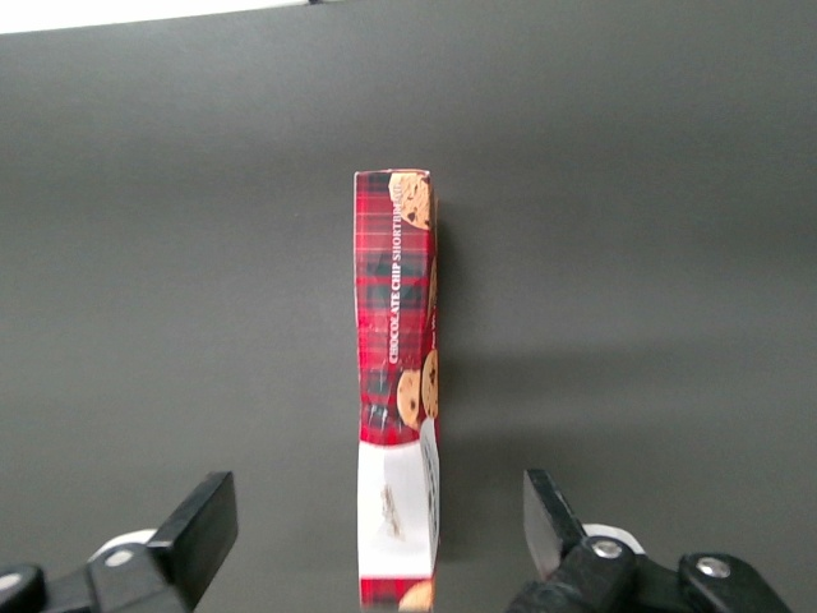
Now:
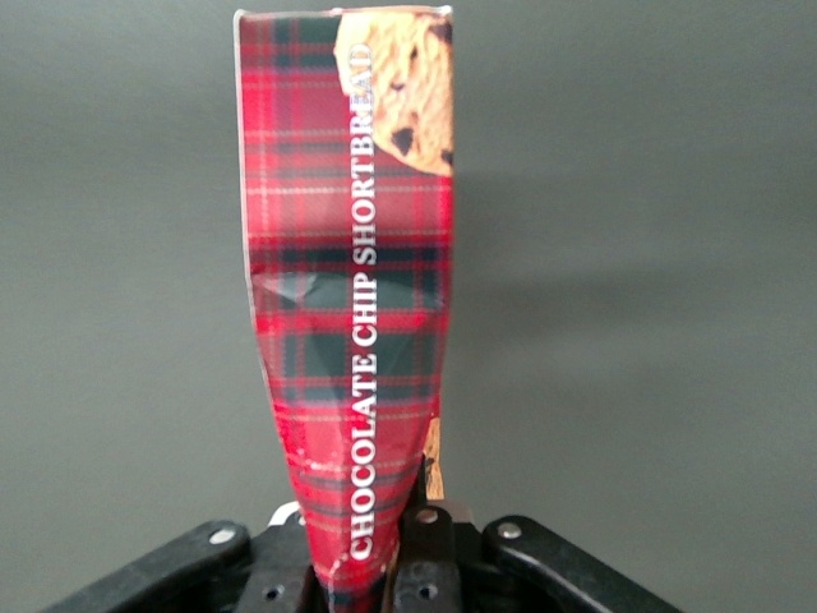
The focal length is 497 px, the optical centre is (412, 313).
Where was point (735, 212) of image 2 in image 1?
[659, 236]
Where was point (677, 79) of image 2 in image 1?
[616, 148]
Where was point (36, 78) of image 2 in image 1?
[192, 141]
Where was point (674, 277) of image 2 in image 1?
[618, 280]
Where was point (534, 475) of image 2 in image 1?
[521, 420]
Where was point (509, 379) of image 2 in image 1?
[503, 350]
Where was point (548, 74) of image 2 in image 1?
[530, 143]
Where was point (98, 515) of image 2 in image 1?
[207, 443]
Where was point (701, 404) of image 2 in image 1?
[640, 371]
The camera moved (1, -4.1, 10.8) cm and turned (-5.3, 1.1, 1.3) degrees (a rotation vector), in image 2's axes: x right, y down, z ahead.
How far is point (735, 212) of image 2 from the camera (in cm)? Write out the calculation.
Match in image 1: (659, 236)
Lens distortion: small
Without the rotation = (659, 236) rotated by (5.3, -1.1, -1.3) degrees = (649, 183)
Shift in x = 649 - 735 = -86 px
Pixels from centre = 649 - 412 = 237 px
Depth = (focal length * move right - pixels from centre * move ahead) / shift = (497 * 1 - 237 * 10.8) / (-86) = (497 - 2559.6) / (-86) = -2062.6 / (-86) = 24.0 cm
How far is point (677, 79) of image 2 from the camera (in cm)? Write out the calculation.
Match in image 1: (616, 148)
Lens distortion: small
Without the rotation = (616, 148) rotated by (5.3, -1.1, -1.3) degrees = (608, 92)
Shift in x = 608 - 677 = -69 px
Pixels from centre = 608 - 412 = 196 px
Depth = (focal length * move right - pixels from centre * move ahead) / shift = (497 * 1 - 196 * 10.8) / (-69) = (497 - 2116.8) / (-69) = -1619.8 / (-69) = 23.5 cm
